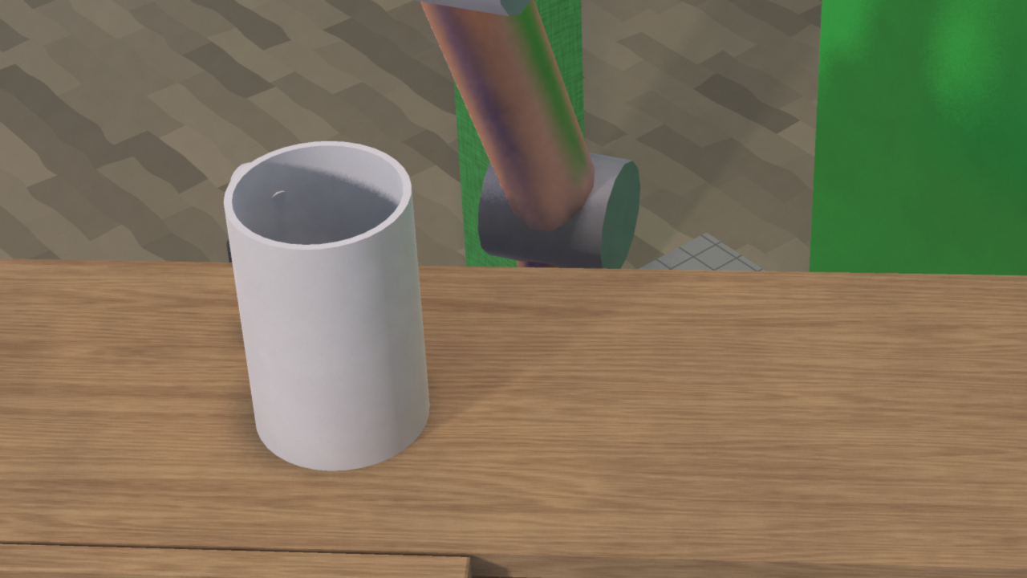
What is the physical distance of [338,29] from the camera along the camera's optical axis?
3.16 m

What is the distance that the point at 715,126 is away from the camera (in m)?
2.93

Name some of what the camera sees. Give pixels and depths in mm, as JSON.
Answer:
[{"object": "mug", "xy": [330, 303], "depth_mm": 837}]

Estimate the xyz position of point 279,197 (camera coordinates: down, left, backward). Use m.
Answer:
(-0.036, 0.091, -0.883)

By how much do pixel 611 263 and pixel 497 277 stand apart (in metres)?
0.16

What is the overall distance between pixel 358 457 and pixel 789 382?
0.580 ft

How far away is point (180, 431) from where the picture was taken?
910 millimetres

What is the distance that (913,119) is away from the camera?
134.3 centimetres

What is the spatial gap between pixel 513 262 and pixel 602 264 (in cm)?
134.9

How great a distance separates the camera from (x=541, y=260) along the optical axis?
1134mm

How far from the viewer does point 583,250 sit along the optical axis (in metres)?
1.11

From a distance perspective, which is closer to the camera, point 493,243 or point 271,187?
point 271,187

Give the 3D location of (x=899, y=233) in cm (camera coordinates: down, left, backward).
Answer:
(-3.4, -23.7, -139.7)

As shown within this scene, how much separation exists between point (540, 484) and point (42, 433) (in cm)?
20.3

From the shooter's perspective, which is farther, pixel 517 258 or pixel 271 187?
pixel 517 258

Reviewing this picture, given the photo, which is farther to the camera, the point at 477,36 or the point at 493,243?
the point at 493,243

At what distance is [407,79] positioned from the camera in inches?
119.93

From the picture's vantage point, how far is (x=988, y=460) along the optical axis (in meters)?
0.88
